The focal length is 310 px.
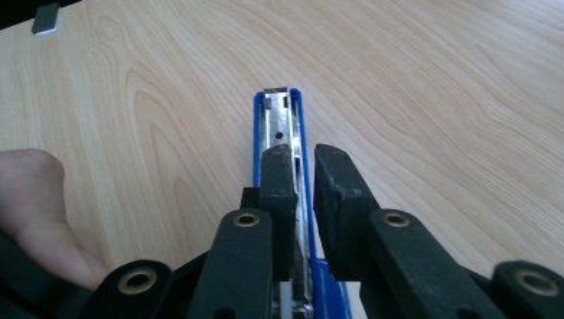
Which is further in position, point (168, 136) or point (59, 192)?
point (168, 136)

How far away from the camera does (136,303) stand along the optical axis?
0.05m

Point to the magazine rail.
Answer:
(284, 123)

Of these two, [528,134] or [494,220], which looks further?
[528,134]

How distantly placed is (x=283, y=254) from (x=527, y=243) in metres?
0.14

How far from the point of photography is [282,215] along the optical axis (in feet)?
0.24

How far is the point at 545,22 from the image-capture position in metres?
0.23

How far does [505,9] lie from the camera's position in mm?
244

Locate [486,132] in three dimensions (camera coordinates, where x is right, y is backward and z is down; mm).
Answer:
(120, -183, -16)

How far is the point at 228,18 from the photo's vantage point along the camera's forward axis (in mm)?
272

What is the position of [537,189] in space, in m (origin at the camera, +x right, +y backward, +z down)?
(0.131, -0.162, 0.015)

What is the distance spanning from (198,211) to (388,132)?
121 mm

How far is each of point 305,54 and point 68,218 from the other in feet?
0.62

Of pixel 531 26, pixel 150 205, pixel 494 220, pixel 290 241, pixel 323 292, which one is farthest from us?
pixel 531 26

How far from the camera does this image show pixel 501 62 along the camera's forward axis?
21.3 cm

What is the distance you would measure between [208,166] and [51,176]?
8.9 cm

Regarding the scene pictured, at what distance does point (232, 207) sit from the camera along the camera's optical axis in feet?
0.56

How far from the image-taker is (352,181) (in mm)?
78
